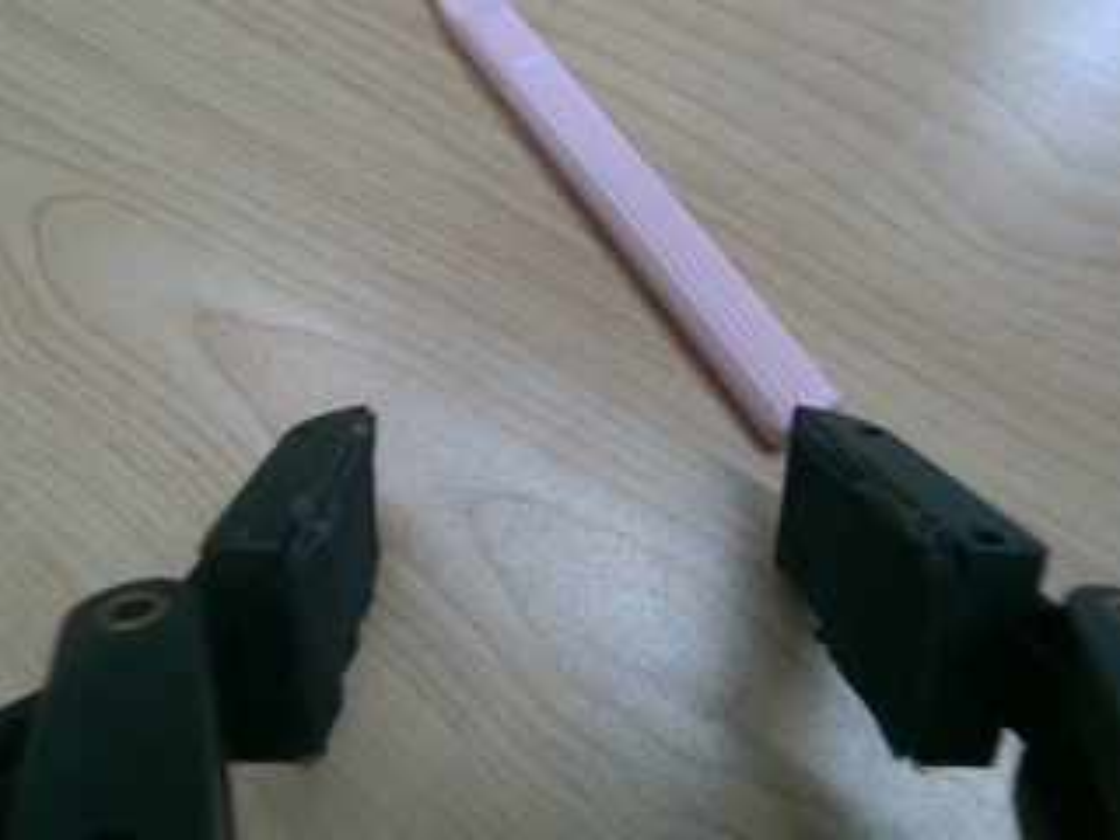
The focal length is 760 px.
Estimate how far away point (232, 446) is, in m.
0.12
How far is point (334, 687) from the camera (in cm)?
7.5
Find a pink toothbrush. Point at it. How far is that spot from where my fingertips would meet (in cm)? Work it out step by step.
Where the fingertips would meet: pixel (573, 463), depth ≈ 11.2 cm
Pink toothbrush: pixel (638, 211), depth ≈ 13.1 cm
Ahead = object depth − fingertip depth = 13.1 − 11.2 = 1.9 cm
Right of the fingertips ≈ 1.3 cm
Down from the fingertips ≈ -4.2 cm
Straight-line distance = √(ahead² + right² + down²) = √(1.9² + 1.3² + (-4.2)²) = 4.8 cm
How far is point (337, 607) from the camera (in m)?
0.08
